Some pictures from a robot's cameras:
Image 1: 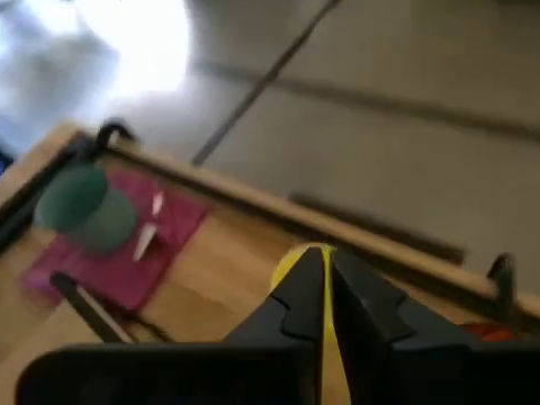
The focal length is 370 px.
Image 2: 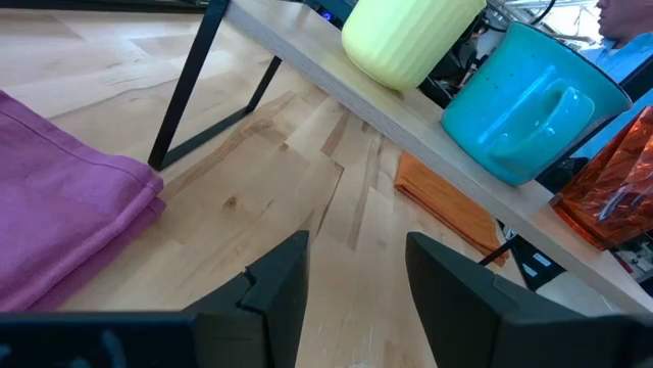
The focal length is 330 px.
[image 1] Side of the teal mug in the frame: left.
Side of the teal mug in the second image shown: right.
